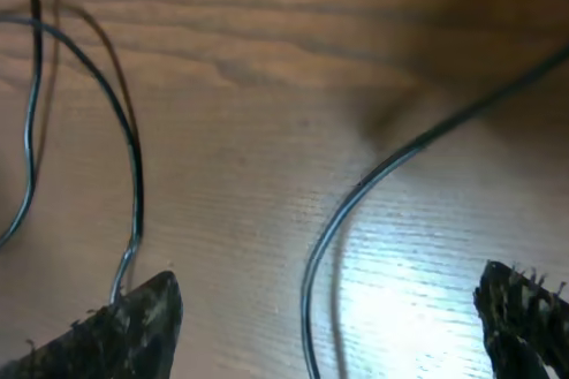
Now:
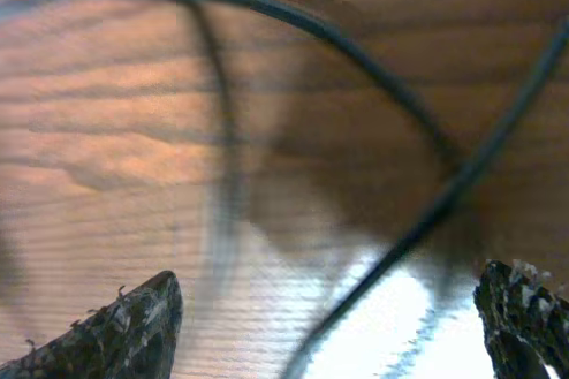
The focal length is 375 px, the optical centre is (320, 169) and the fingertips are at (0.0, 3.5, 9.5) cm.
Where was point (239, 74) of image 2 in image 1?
[386, 6]
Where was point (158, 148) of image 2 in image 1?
[303, 57]
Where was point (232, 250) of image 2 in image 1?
[350, 147]
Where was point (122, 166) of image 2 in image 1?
[268, 68]
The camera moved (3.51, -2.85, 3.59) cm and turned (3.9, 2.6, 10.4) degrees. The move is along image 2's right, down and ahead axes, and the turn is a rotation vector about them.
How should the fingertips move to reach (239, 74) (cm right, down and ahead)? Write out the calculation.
Same point in image 1: (386, 6)
Lens distortion: small
Corrected for the turn = (386, 6) rotated by (-3.9, -2.6, -10.4) degrees = (340, 29)
Disparity in x = 340 - 239 = 101 px
Pixels from centre = 340 - 320 = 20 px
Depth = (focal length * move right - pixels from centre * move ahead) / disparity = (375 * 3.51 - 20 * 3.59) / 101 = (1316.25 - 71.8) / 101 = 1244.45 / 101 = 12.3 cm
Right of the camera = (x - centre x) * depth / focal length = (239 - 320) * 12.3 / 375 = -2.7 cm
Down from the camera = (y - centre y) * depth / focal length = (74 - 169) * 12.3 / 375 = -3.1 cm
Offset = (right, down, depth) - fingertips = (-2.7, -3.1, 12.3) - (0.0, 3.5, 9.5) = (-2.7, -6.6, 2.8) cm
Would closing now pinch that exact spot? no
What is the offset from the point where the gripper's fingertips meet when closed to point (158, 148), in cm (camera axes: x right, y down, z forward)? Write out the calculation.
Same point in image 1: (303, 57)
Lens distortion: small
Corrected for the turn = (303, 57) rotated by (-3.9, -2.6, -10.4) degrees = (269, 90)
Disparity in x = 269 - 158 = 111 px
Pixels from centre = 269 - 320 = -51 px
Depth = (focal length * move right - pixels from centre * move ahead) / disparity = (375 * 3.51 - (-51) * 3.59) / 111 = (1316.25 - (-183.09)) / 111 = 1499.34 / 111 = 13.5 cm
Right of the camera = (x - centre x) * depth / focal length = (158 - 320) * 13.5 / 375 = -5.8 cm
Down from the camera = (y - centre y) * depth / focal length = (148 - 169) * 13.5 / 375 = -0.8 cm
Offset = (right, down, depth) - fingertips = (-5.8, -0.8, 13.5) - (0.0, 3.5, 9.5) = (-5.8, -4.3, 4.0) cm
Would closing now pinch that exact spot? no
